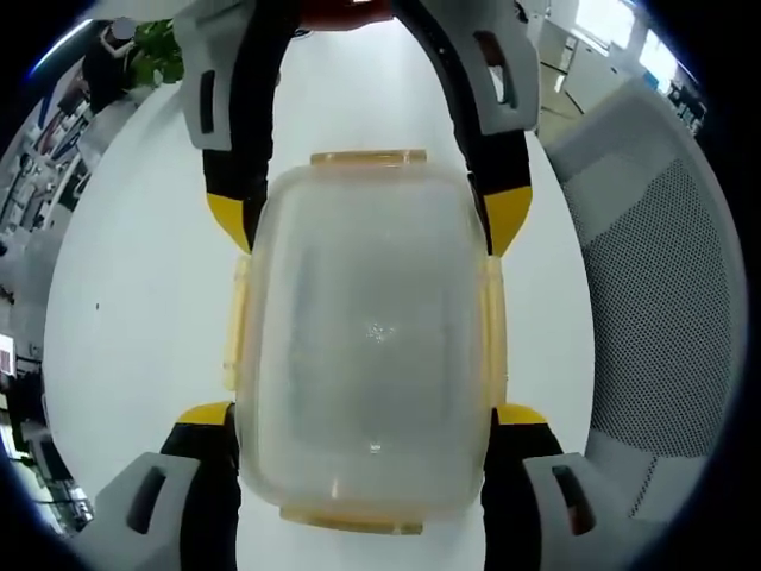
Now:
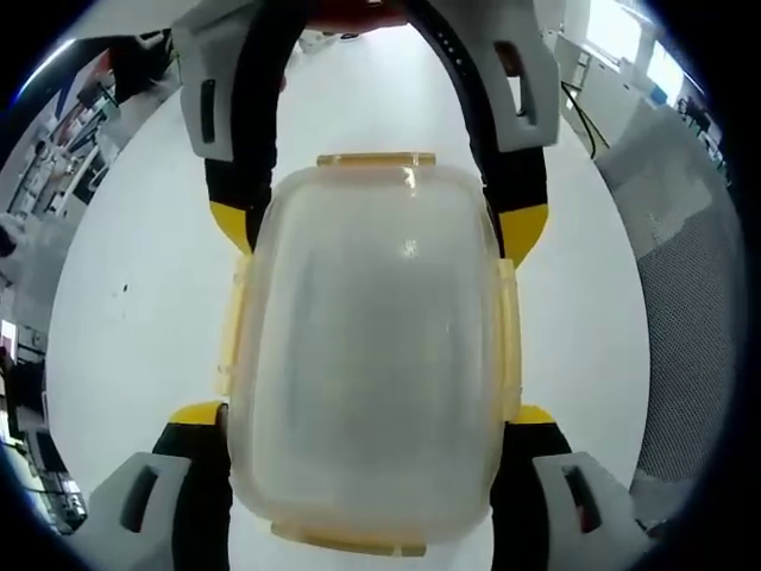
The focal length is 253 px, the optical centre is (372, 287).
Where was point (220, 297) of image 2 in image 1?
[160, 314]
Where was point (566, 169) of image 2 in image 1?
hidden
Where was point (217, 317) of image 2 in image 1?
[159, 330]
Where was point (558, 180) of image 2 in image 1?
hidden
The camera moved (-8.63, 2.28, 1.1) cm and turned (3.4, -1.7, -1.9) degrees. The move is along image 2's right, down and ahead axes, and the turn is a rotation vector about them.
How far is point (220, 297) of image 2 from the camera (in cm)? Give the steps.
Same point in image 1: (160, 314)
Lens distortion: too large to triangulate
Estimated depth ~ 18.4 cm
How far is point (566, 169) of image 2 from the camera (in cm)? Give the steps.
Same point in image 1: hidden, so can't triangulate
Estimated depth ~ 19.9 cm
